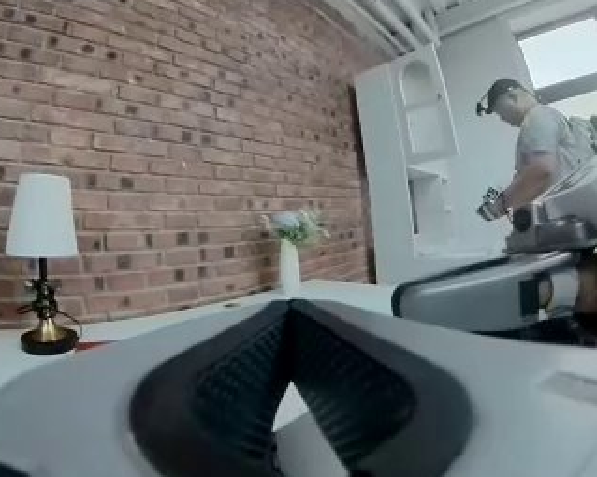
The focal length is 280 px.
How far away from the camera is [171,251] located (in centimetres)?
87.7

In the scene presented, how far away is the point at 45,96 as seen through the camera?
0.55 metres

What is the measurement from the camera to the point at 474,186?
2.32 meters

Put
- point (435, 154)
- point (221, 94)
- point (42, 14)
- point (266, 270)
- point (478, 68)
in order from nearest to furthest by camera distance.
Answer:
point (42, 14) < point (221, 94) < point (266, 270) < point (435, 154) < point (478, 68)

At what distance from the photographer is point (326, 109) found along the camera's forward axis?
4.949 ft

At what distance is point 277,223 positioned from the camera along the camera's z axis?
104.5 cm

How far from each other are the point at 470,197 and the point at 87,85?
110.28 inches

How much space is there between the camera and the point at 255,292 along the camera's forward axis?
1.13 metres

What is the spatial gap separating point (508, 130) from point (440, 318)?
2754 millimetres

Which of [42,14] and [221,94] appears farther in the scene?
[221,94]

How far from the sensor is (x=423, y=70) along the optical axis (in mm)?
1373

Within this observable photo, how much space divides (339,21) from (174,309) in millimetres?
2136

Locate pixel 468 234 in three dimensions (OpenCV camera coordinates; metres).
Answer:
(1.537, 0.019, 2.408)

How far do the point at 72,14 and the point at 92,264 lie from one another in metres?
0.80

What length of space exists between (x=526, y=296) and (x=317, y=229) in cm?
96.7

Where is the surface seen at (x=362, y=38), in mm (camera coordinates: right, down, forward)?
(565, -1632, 1941)

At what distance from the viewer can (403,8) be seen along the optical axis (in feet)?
5.33

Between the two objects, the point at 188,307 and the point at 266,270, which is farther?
the point at 266,270

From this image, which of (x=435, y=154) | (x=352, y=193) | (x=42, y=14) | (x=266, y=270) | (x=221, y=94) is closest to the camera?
(x=42, y=14)

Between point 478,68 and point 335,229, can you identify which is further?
point 478,68

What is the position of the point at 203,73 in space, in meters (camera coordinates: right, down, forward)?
(-0.370, -0.625, 0.923)

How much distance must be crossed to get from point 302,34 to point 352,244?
127.8cm

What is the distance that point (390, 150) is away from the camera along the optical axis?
1.56 m
